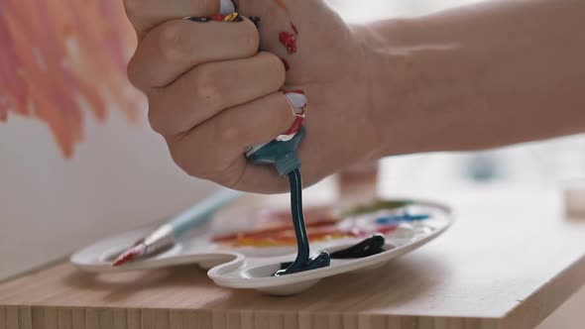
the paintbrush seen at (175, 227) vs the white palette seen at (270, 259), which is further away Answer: paintbrush
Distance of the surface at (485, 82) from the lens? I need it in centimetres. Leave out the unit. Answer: 66.1
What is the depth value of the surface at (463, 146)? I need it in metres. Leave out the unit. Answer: 0.678
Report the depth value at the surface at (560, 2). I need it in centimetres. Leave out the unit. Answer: 67.2
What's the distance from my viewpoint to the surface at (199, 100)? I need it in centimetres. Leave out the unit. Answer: 55.3
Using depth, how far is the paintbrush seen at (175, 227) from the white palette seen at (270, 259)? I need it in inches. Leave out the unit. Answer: 4.5
